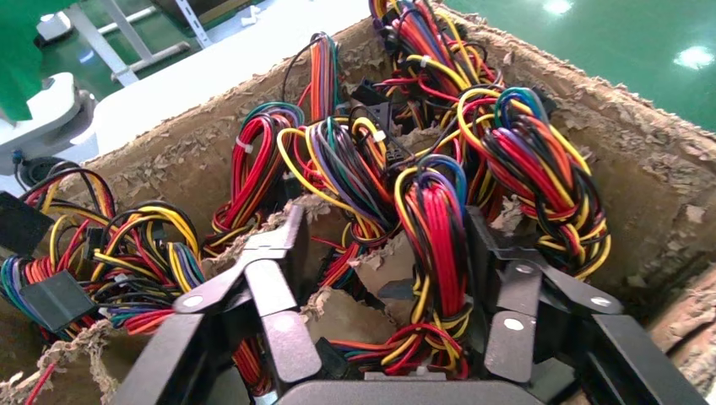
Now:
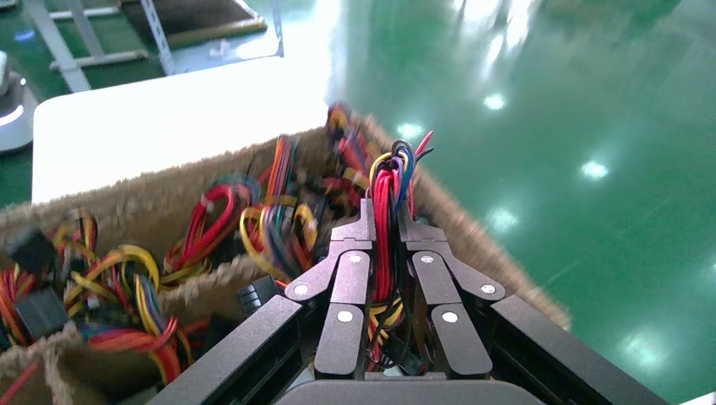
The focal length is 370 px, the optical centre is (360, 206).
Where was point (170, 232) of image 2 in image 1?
[214, 189]
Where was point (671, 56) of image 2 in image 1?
out of view
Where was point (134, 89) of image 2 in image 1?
[174, 69]
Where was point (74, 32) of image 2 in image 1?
[124, 42]
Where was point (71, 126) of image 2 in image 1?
[125, 119]
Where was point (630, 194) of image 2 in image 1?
out of view
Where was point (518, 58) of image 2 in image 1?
out of view
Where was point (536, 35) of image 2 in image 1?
out of view
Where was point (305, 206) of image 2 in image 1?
[362, 114]
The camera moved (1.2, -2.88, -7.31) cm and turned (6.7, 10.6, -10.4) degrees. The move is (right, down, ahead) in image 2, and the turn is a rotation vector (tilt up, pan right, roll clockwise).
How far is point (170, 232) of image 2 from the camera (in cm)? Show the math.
Same point in image 1: (214, 189)
Lens distortion: small
Corrected for the turn = (214, 189) rotated by (-6.7, -10.6, 10.4) degrees = (131, 197)
Disparity in x = 131 − 170 = -39 px
Pixels from centre = 131 − 360 = -229 px
Depth = (focal length × move right − pixels from centre × move ahead) ÷ disparity = (370 × 1.2 − (-229) × (-7.31)) ÷ (-39) = (444 − 1673.99) ÷ (-39) = -1229.99 ÷ (-39) = 31.5 cm
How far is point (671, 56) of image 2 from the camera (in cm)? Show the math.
Same point in image 1: out of view, so can't triangulate
Depth by eye ≈ 248.1 cm
